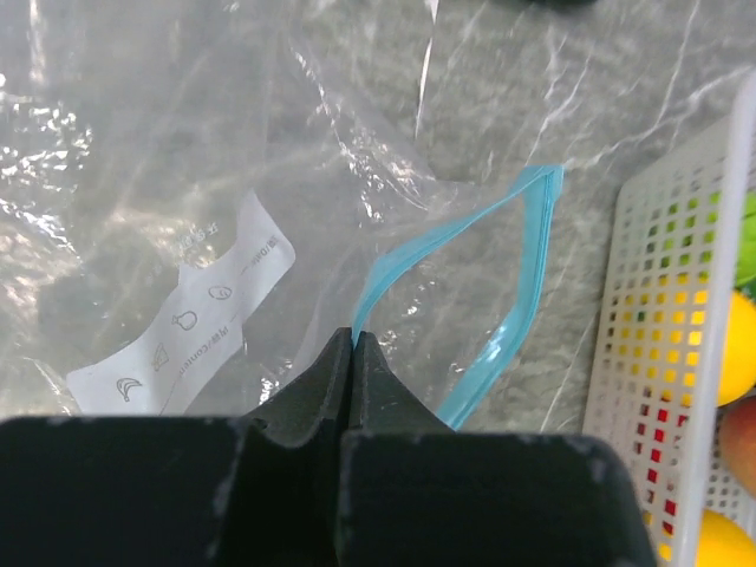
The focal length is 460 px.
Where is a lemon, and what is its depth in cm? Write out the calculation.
Pixel: (738, 365)
Endpoints: (735, 399), (748, 301)
Size in the image = √((748 - 735)² + (399 - 301)²) = 99 px
Actual size ≈ 5.7 cm
Distance from the camera = focal length · actual size / size in the image = 460 · 5.7 / 99 = 26.5 cm
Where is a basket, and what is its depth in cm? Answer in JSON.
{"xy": [655, 378], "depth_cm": 24.9}
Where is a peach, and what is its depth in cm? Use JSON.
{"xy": [738, 424], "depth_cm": 33.0}
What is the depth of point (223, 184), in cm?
23.3
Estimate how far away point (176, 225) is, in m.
0.23
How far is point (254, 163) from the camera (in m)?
0.24
